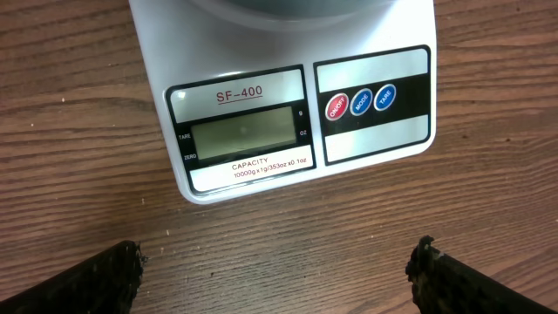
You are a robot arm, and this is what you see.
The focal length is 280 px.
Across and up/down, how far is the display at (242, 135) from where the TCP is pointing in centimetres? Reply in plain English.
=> 1.8 centimetres left and 1.8 centimetres up should do it.
